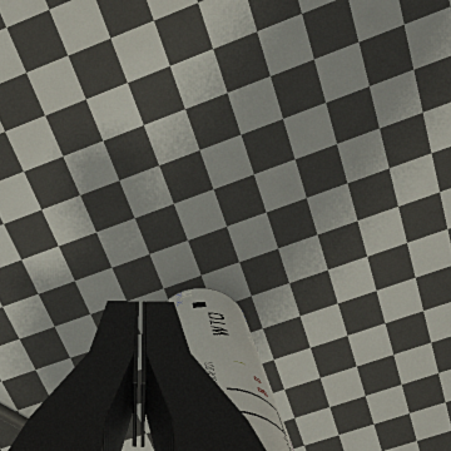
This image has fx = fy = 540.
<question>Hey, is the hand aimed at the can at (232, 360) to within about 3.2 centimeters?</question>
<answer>No</answer>
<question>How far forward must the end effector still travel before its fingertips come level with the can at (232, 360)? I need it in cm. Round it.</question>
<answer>9 centimeters</answer>
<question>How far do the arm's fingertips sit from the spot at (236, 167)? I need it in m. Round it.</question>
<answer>0.17 meters</answer>
